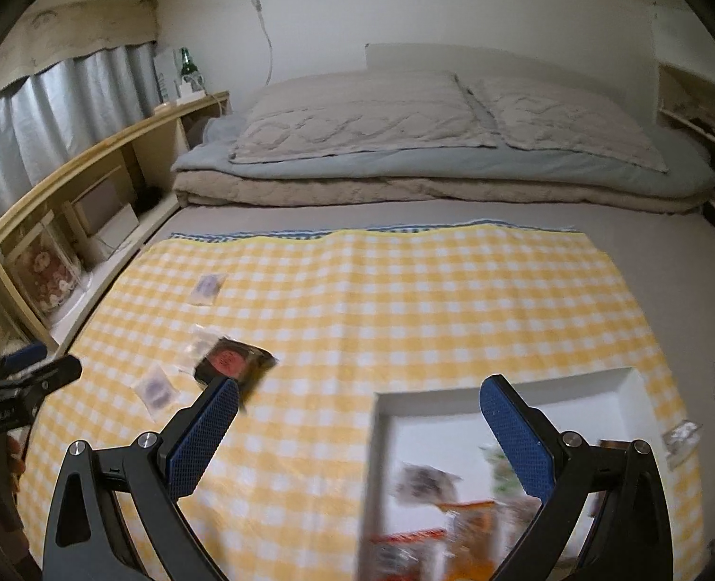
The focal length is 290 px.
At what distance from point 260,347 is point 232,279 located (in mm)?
161

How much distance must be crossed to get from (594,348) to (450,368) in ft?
0.688

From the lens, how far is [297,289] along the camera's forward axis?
1.432 feet

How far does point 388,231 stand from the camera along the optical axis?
513mm

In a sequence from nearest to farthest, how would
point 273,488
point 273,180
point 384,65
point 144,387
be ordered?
point 273,488 < point 144,387 < point 273,180 < point 384,65

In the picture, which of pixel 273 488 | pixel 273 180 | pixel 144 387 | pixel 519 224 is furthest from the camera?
pixel 273 180

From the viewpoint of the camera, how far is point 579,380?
0.227 metres

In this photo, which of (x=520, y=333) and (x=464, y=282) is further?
(x=464, y=282)

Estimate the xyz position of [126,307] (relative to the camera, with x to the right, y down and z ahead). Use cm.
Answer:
(-42.1, 2.9, 40.8)

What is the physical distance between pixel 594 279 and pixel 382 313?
0.365m

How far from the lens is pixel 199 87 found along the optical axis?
754mm

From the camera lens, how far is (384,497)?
211mm

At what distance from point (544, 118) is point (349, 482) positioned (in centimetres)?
89.6

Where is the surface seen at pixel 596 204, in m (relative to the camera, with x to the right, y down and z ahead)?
(0.649, -0.237, 0.570)

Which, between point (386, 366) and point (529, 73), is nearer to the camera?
point (386, 366)

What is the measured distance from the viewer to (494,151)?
590mm

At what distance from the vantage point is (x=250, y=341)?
0.371 meters

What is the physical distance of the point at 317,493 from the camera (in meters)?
0.223

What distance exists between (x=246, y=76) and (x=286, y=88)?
25.3 centimetres

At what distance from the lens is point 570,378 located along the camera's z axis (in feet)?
0.742

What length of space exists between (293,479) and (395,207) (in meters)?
0.557

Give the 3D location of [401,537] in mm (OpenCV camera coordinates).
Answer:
(36, 199, 170)

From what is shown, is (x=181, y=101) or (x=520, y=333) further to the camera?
(x=181, y=101)
